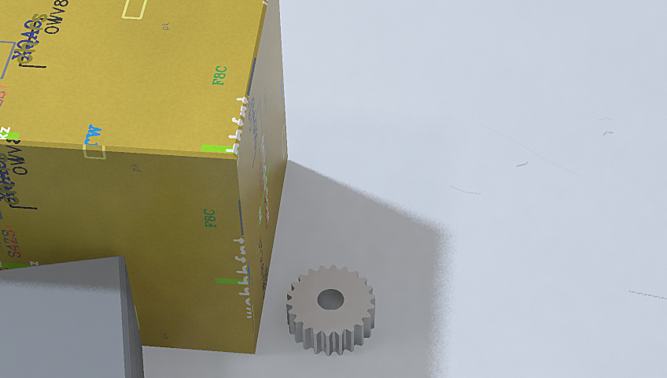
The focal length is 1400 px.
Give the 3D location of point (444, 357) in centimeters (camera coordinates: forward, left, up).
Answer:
(35.6, -2.8, -4.3)

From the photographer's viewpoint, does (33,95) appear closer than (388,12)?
Yes

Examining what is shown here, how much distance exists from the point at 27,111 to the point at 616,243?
0.164m

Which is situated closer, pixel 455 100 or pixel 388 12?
pixel 455 100

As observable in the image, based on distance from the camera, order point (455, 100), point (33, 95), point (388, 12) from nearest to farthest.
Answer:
1. point (33, 95)
2. point (455, 100)
3. point (388, 12)

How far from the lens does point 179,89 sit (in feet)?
1.037

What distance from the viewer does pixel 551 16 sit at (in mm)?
443

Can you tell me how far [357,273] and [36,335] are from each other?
0.290 ft

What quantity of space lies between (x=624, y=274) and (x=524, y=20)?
0.104m

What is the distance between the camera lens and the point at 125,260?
333 millimetres

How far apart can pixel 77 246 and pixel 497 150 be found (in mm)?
133

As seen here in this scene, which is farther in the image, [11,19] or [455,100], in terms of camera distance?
[455,100]

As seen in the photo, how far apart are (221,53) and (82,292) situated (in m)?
0.064

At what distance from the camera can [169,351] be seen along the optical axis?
1.176ft

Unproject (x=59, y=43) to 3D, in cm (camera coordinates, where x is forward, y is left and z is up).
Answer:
(32.7, 6.4, 3.4)

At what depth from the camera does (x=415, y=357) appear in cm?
35.6

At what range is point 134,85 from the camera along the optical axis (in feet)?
1.041

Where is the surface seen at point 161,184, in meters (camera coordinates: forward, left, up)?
(0.311, 0.038, 0.001)

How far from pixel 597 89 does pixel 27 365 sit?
0.645 ft

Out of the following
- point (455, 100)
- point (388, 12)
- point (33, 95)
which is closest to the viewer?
point (33, 95)

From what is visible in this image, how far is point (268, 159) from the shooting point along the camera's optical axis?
358 mm

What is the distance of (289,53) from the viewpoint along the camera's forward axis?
0.433 metres

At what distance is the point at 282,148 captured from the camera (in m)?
0.388
